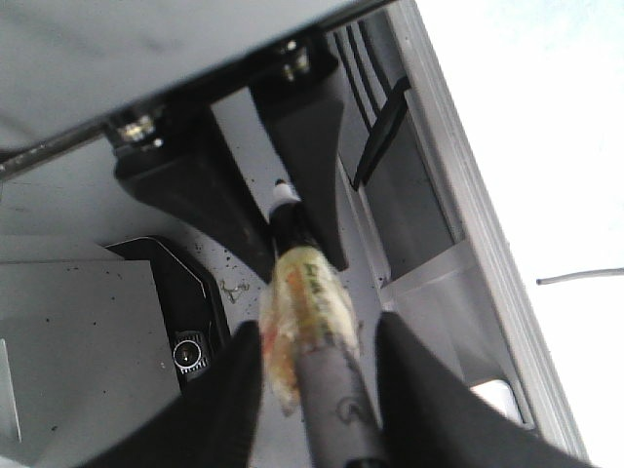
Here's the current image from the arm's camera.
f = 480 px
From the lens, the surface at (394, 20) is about 30 cm away.
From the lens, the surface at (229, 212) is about 13 cm away.
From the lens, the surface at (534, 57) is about 25 cm away.
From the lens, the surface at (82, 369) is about 59 cm away.
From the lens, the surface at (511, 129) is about 26 cm away.
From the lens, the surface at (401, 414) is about 9 cm away.
